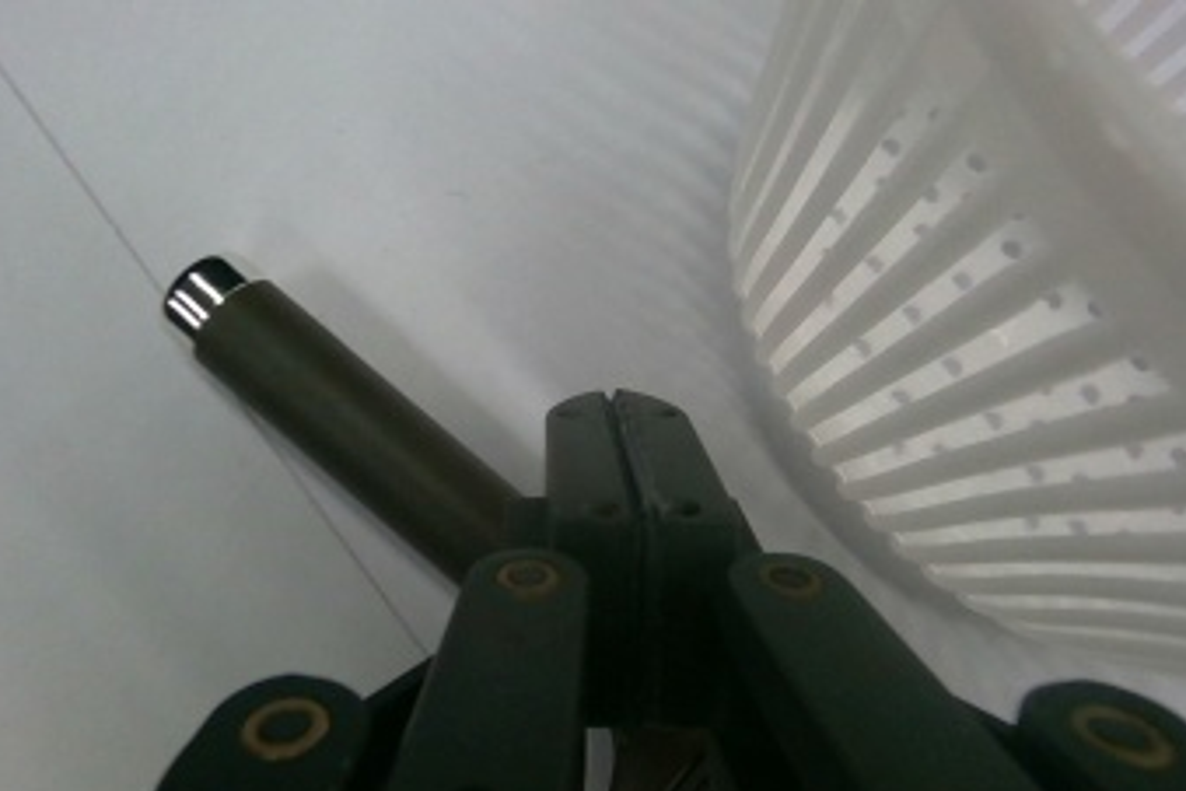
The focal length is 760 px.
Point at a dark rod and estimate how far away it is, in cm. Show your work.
Location: (271, 355)
Edges: (305, 454), (375, 372)
Apparent size = sqrt((375 - 305)^2 + (454 - 372)^2) = 108 px
Actual size: about 1.8 cm
Depth = focal length * actual size / apparent size = 760 * 1.8 / 108 = 12.7 cm
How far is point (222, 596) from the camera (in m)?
0.138
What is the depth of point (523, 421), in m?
0.141
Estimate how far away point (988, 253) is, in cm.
6.5
